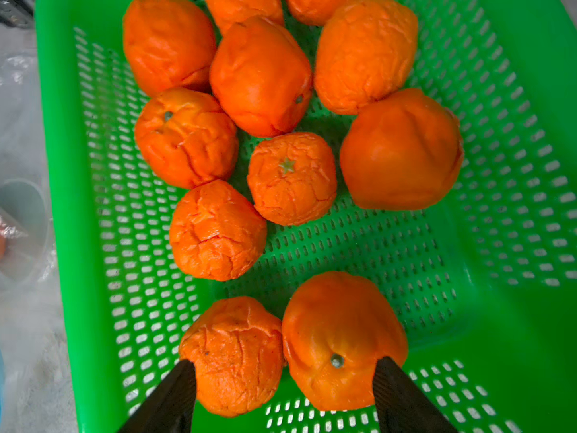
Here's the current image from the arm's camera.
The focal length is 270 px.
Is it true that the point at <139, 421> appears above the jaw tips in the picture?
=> No.
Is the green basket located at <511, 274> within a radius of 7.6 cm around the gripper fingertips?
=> No.
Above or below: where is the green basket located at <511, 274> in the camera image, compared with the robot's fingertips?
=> Above.
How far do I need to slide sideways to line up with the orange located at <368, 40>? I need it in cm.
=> 5.1 cm right.
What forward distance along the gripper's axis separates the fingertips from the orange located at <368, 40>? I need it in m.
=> Around 0.123 m.
